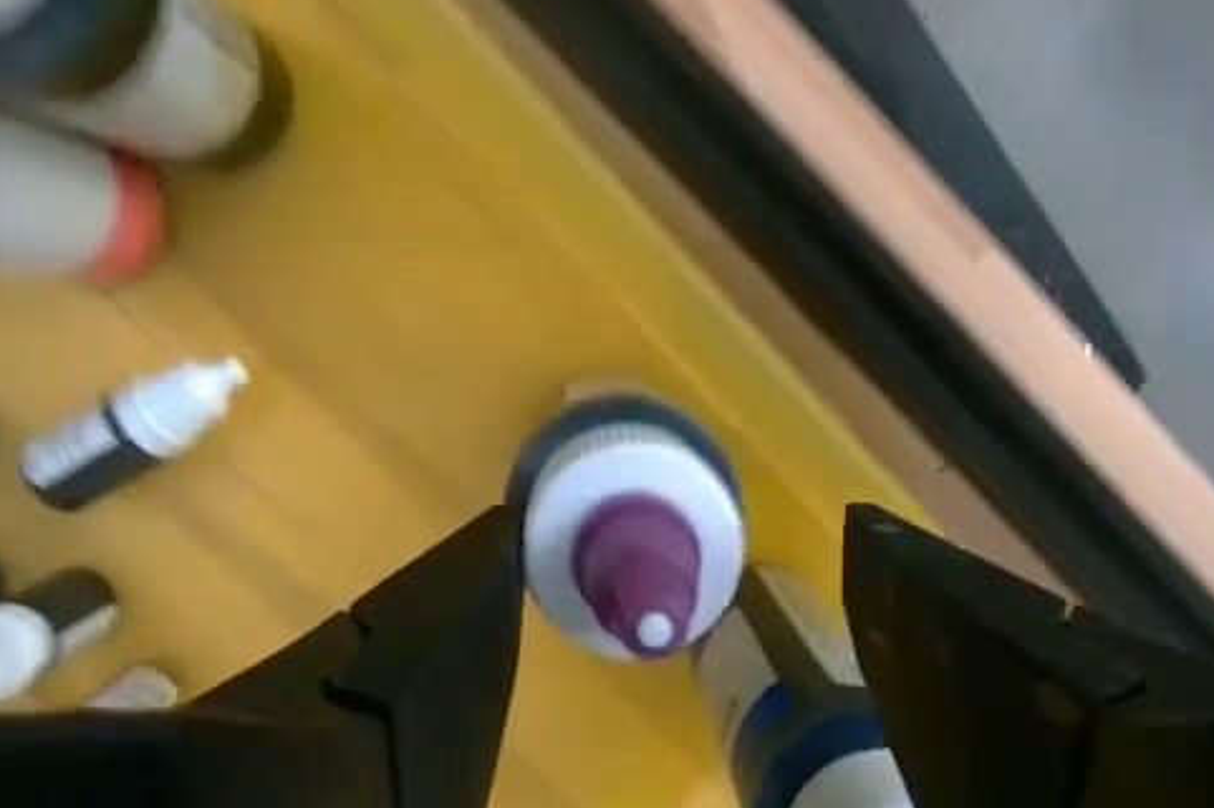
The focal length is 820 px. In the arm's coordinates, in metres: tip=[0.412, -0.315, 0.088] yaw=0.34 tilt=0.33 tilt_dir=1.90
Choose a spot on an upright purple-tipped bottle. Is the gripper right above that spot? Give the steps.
Upright purple-tipped bottle: at (632, 541)
Going straight down, the gripper lands at: (686, 536)
Gap right in the image ≈ -0.008 m
Gap up in the image ≈ 0.003 m
Image right, in the arm's axes = (cos(yaw), sin(yaw)) = (cos(0.34), sin(0.34)) = (0.943, 0.333)
Image up, in the arm's axes = (-sin(yaw), cos(yaw)) = (-0.333, 0.943)
Move = gap right * image right + gap up * image up = -0.008 * (0.943, 0.333) + 0.003 * (-0.333, 0.943) = (-0.009, 0.000) m
Target = tip + move = (0.412, -0.315) + (-0.009, 0.000) = (0.403, -0.315) m
Length of the move = sqrt((-0.009)^2 + 0.000^2) = 0.009 m
Lined up (within 0.02 m)? 0.009 < 0.02, so yes
